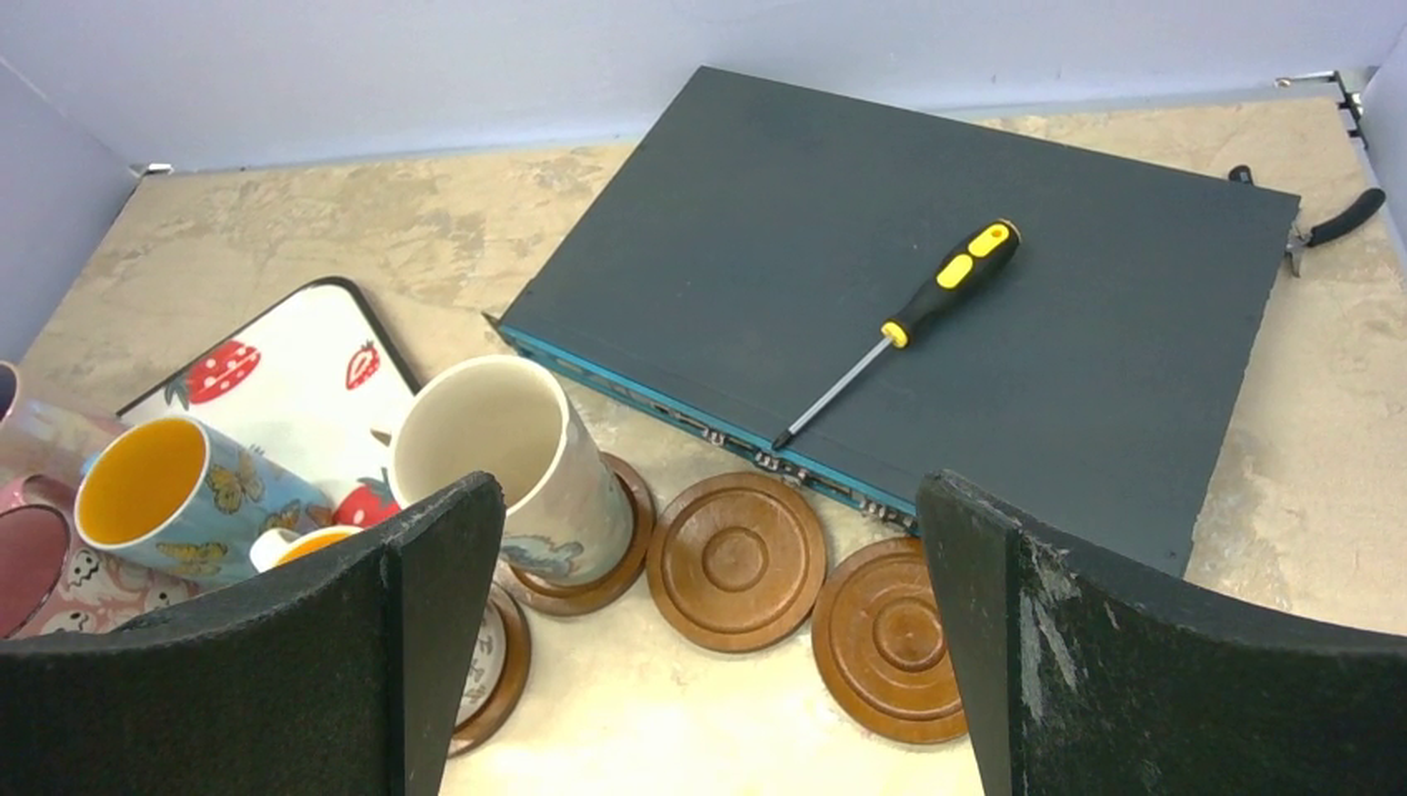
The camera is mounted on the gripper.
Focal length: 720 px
The coaster at (x=735, y=571) is roughly 10.6 cm across.
Measured from the camera, the pink mug at (x=75, y=589) is 39.0 cm away.
